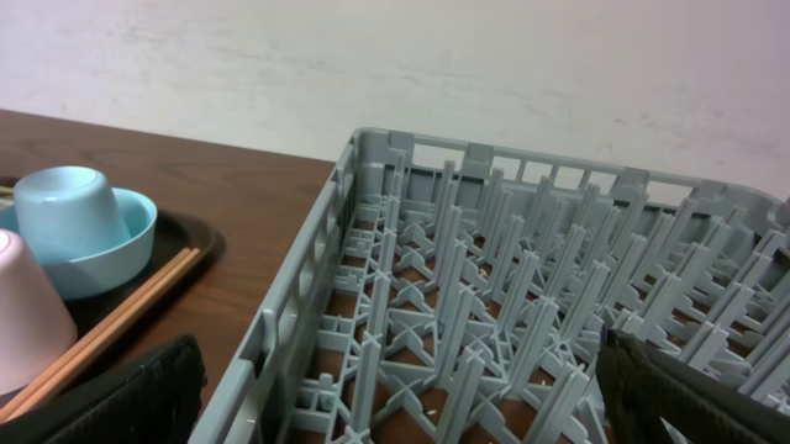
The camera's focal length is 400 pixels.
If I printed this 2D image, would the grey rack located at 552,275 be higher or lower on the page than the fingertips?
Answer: higher
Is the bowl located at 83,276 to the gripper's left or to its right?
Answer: left
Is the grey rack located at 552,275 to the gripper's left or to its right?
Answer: right
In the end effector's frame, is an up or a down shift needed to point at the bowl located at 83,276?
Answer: down
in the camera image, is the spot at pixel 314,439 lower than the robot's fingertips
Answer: yes
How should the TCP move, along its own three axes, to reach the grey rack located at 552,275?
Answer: 14.7 cm to the right / 12.9 cm down / 24.5 cm forward
